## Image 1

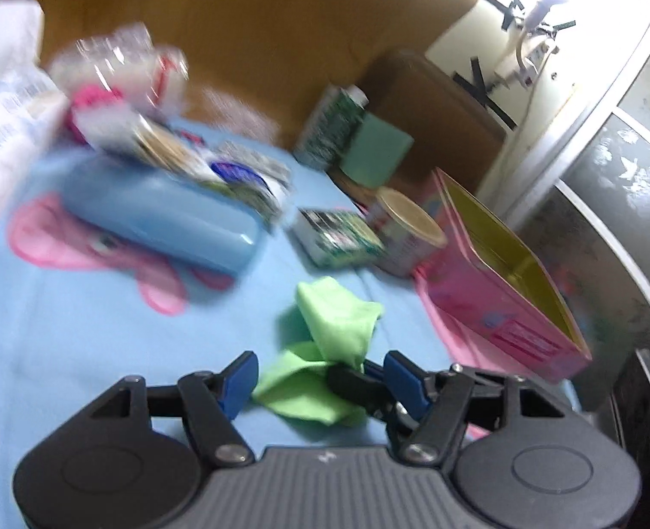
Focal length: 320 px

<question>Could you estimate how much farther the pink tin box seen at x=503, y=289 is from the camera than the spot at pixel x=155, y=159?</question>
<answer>4.3 in</answer>
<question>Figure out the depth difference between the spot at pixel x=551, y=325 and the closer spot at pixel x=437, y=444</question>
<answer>9.6 in</answer>
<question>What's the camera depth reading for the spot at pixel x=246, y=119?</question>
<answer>16.6 in</answer>
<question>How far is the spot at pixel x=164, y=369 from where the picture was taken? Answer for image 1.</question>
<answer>5.3 in</answer>
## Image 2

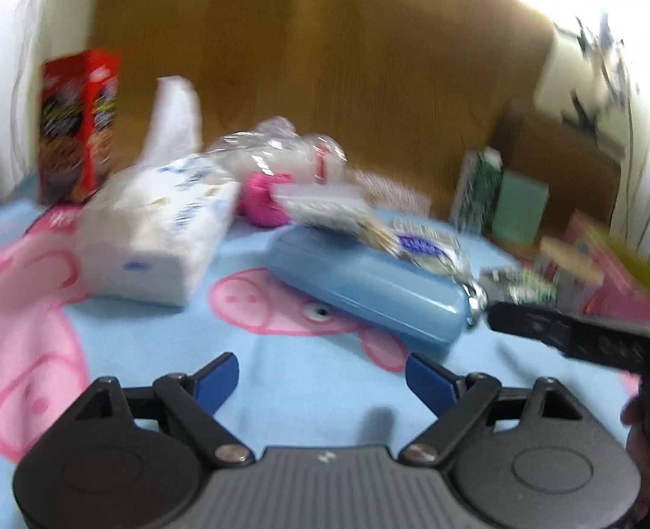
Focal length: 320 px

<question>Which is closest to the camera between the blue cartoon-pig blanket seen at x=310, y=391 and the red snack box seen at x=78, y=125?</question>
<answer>the blue cartoon-pig blanket</answer>
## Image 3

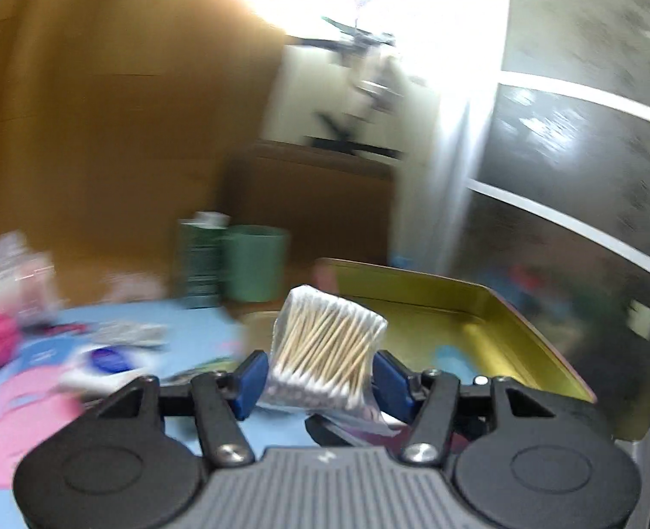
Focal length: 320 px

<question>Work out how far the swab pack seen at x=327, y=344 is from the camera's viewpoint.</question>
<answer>5.8 in</answer>
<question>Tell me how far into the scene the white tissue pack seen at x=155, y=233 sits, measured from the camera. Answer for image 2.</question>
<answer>6.7 in</answer>
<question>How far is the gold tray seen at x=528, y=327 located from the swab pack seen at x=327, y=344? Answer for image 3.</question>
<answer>15.9 in</answer>
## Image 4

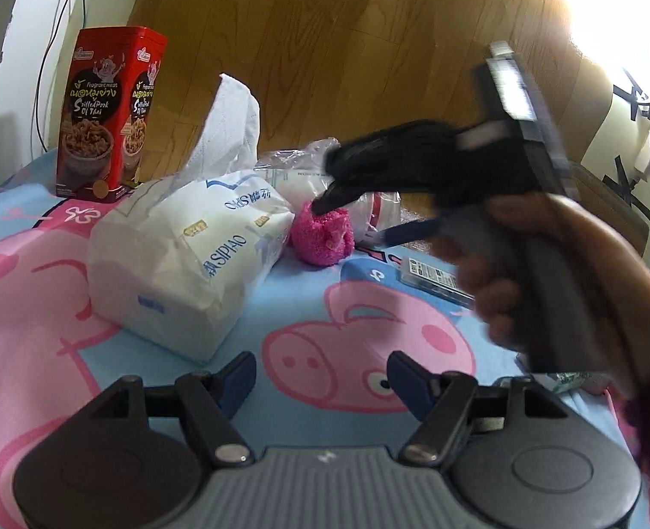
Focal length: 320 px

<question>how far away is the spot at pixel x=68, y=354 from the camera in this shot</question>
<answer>4.7 in</answer>
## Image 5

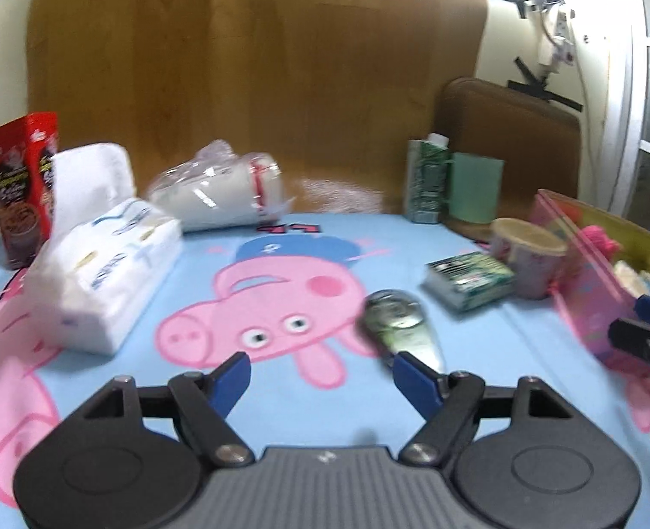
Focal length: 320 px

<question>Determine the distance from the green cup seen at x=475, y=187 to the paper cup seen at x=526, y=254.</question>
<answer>8.4 in</answer>
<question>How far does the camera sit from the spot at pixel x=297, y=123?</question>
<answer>17.2 in</answer>
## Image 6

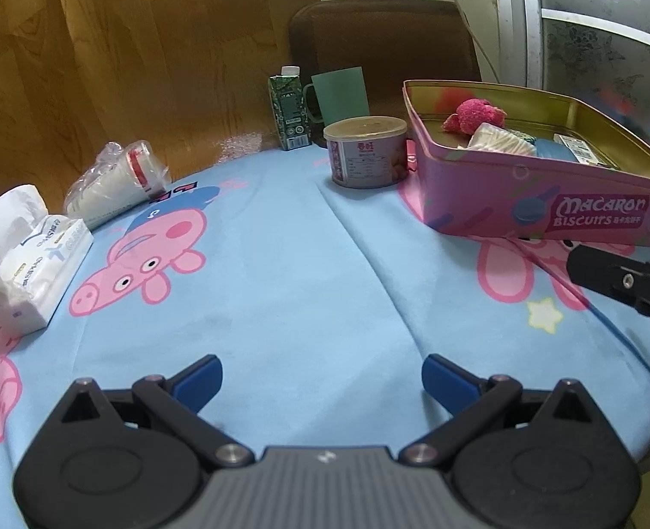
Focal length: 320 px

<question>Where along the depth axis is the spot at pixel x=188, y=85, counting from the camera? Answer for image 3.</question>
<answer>14.2 in</answer>
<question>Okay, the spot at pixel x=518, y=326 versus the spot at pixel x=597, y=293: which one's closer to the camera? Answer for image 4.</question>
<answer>the spot at pixel x=597, y=293</answer>
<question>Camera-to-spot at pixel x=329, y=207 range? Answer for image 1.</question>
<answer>14.3 in</answer>
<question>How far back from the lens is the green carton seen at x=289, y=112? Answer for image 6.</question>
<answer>17.4 in</answer>
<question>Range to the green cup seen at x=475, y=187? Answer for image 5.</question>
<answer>17.1 in</answer>
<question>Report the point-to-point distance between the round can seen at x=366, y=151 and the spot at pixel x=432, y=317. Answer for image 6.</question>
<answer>6.9 in</answer>
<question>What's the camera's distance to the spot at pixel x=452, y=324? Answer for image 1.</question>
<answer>12.0 in</answer>
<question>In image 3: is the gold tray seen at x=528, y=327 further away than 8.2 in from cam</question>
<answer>yes</answer>
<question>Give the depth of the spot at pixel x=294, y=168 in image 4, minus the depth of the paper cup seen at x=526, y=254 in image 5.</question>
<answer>2.7 in</answer>
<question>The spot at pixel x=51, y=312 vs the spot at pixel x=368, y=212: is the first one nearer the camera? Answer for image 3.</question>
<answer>yes</answer>
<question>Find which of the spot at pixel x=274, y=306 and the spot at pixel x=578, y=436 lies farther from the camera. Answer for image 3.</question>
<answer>the spot at pixel x=274, y=306</answer>
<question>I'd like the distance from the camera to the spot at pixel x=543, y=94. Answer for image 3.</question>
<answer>19.4 in</answer>
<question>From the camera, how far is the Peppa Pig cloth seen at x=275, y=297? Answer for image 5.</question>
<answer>10.2 in</answer>
